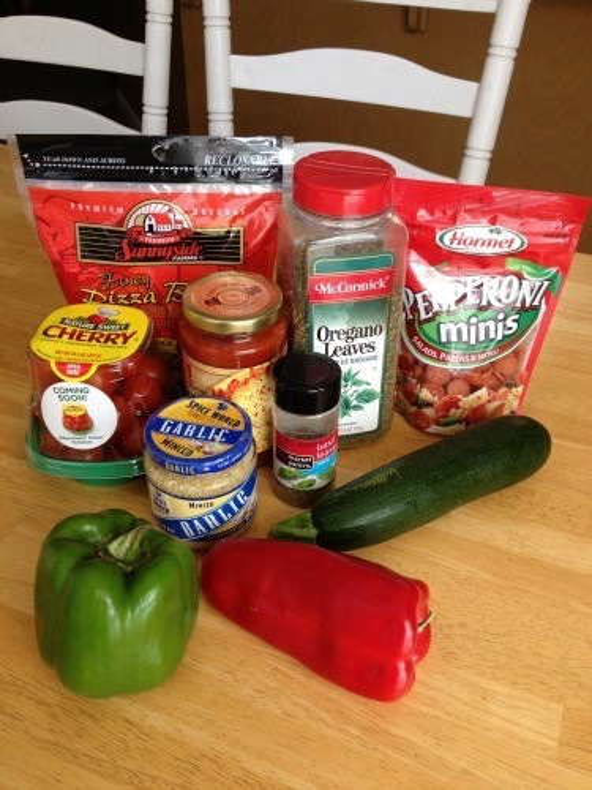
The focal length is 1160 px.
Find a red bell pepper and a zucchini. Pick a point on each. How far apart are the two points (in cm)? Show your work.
Red bell pepper: at (324, 610), depth ≈ 65.3 cm
Zucchini: at (422, 485), depth ≈ 71.0 cm
Offset in the image plane ≈ 9.0 cm
Depth offset = 71.0 - 65.3 = 5.7 cm
Straight-line distance = √(offset in the image plane² + depth offset²) = √(9.0² + 5.7²) = 10.7 cm
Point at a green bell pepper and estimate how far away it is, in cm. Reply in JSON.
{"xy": [114, 602], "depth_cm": 61.9}
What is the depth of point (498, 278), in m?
0.751
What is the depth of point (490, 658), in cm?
65.4
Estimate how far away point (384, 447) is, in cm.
79.1
